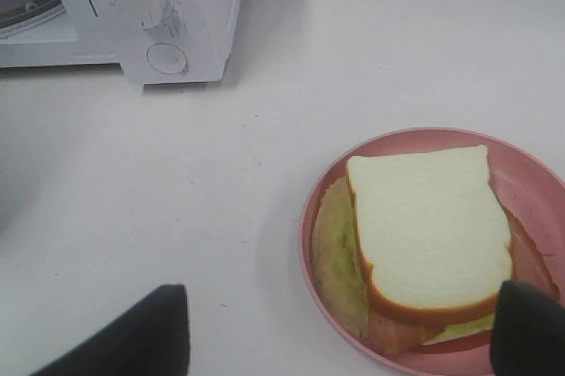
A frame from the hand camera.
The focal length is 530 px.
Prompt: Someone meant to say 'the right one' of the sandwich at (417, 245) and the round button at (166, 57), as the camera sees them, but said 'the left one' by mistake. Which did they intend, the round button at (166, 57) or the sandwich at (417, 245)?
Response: the sandwich

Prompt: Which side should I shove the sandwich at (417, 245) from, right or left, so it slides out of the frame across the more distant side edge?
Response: right

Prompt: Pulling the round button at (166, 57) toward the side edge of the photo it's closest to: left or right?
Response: left

